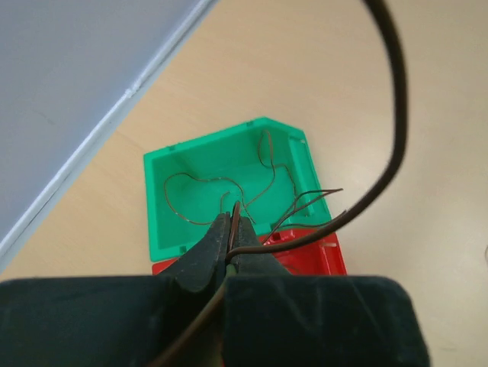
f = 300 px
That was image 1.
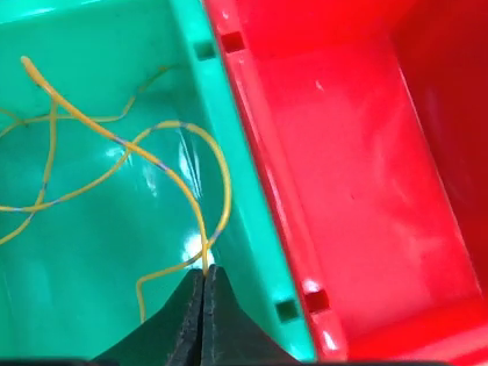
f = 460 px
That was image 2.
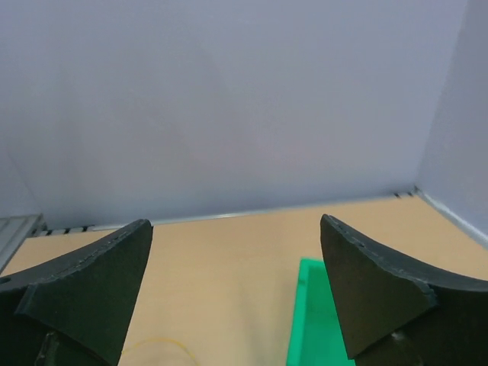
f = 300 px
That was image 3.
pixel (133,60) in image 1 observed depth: 46 cm.
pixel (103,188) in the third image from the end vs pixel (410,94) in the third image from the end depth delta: 6 cm.
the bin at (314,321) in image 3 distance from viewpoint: 34 cm.
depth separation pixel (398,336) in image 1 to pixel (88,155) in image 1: 42 cm.
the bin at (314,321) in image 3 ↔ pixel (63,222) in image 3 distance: 46 cm.
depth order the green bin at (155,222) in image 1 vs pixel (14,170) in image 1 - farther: Pixel (14,170) in image 1.
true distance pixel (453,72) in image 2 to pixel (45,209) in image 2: 20 cm.
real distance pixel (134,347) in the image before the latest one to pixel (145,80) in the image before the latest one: 15 cm.
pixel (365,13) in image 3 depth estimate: 46 cm.
